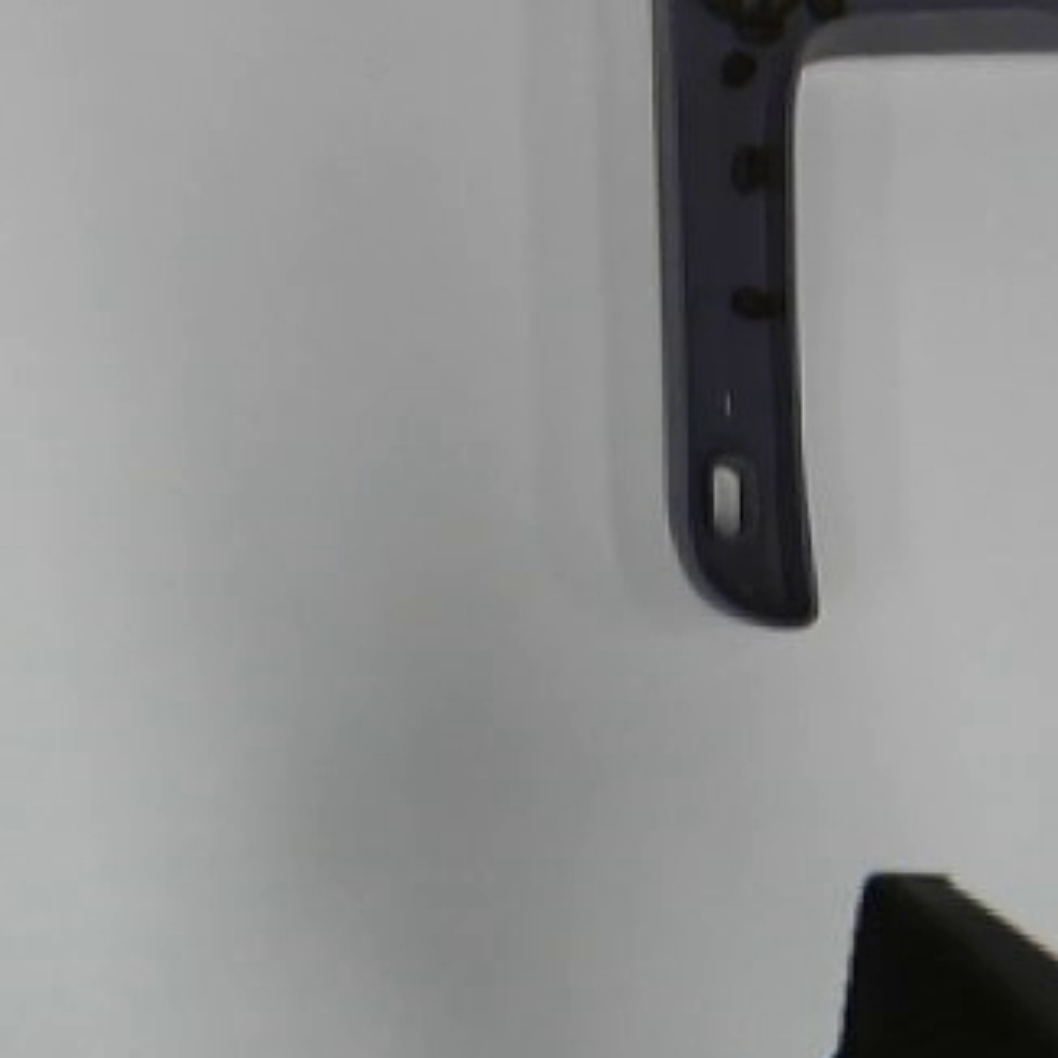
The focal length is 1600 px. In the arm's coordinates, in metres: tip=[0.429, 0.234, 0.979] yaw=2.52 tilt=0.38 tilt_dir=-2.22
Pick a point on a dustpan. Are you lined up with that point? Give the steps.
Dustpan: pixel (744, 264)
Going straight down, the gripper lands at: (348, 728)
Offset right in the picture ≈ 0.093 m
Offset up in the picture ≈ 0.112 m
Picture right, in the arm's axes = (cos(yaw), sin(yaw)) = (cos(2.52), sin(2.52)) = (-0.813, 0.582)
Picture up, in the arm's axes = (-sin(yaw), cos(yaw)) = (-0.582, -0.813)
Move = offset right * picture right + offset up * picture up = 0.093 * (-0.813, 0.582) + 0.112 * (-0.582, -0.813) = (-0.141, -0.037) m
New position = tip + move = (0.429, 0.234) + (-0.141, -0.037) = (0.288, 0.197) m
Length of the move = sqrt((-0.141)^2 + (-0.037)^2) = 0.146 m
Lined up (within 0.02 m)? 0.146 >= 0.02, so no
